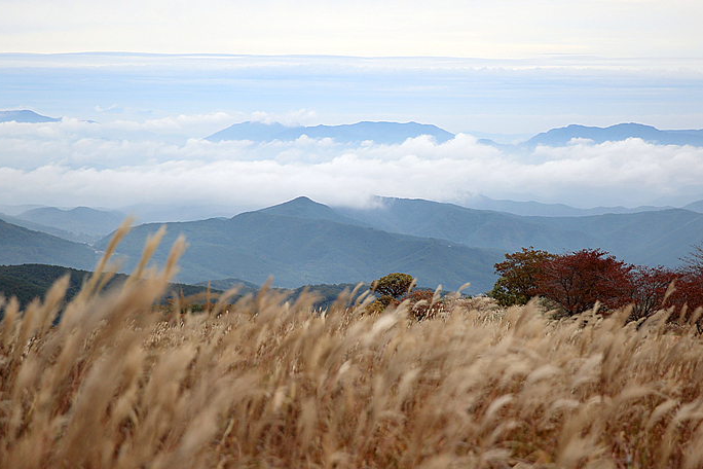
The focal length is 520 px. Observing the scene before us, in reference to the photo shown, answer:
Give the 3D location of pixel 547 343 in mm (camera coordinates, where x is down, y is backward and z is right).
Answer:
(710, -3347, 1278)

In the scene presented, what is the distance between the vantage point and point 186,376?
9.28 ft

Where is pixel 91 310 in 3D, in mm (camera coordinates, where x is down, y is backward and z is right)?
(353, -2455, -1197)

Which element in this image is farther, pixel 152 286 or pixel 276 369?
pixel 276 369

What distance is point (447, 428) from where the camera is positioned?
204cm

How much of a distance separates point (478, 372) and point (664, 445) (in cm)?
91

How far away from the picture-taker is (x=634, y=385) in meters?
2.53

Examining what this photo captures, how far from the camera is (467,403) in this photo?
2263 millimetres

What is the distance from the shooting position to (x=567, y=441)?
2.09m

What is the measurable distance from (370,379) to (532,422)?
3.03 feet

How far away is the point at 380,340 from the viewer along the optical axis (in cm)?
341

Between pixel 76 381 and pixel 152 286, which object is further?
pixel 76 381

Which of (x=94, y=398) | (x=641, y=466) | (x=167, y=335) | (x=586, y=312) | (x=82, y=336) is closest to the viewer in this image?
(x=94, y=398)

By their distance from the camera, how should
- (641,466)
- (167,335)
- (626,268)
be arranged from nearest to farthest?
1. (641,466)
2. (167,335)
3. (626,268)

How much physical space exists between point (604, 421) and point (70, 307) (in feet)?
8.11

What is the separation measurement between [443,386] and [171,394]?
3.83ft

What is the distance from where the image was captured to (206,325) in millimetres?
3973

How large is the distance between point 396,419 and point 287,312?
1593mm

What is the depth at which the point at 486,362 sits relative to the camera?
8.07 feet

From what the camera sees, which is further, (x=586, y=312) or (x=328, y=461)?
(x=586, y=312)

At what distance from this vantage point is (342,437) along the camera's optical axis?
240 cm

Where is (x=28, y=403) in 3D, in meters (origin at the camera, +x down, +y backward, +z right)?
(0.75, -2.35, -1.43)

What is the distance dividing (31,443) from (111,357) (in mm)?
474
